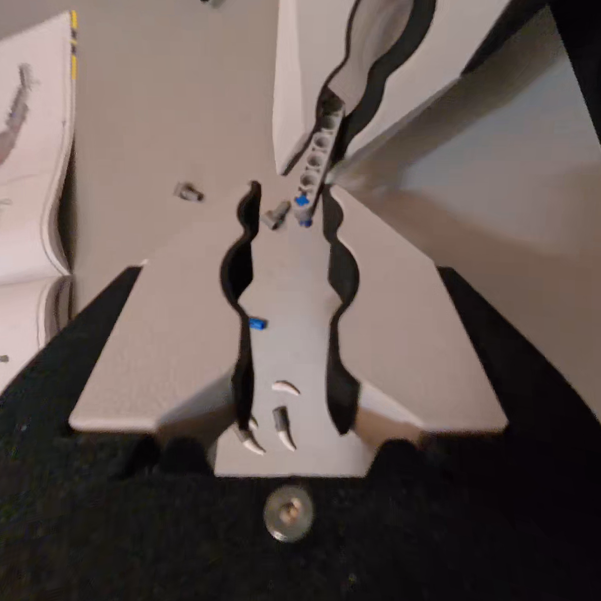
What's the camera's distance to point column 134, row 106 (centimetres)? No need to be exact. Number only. 24
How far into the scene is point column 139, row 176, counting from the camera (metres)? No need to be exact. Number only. 0.24
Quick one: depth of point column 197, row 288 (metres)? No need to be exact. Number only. 0.09
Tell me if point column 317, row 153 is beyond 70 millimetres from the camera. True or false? true
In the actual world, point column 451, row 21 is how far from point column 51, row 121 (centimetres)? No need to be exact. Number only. 27
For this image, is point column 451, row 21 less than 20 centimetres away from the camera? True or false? true
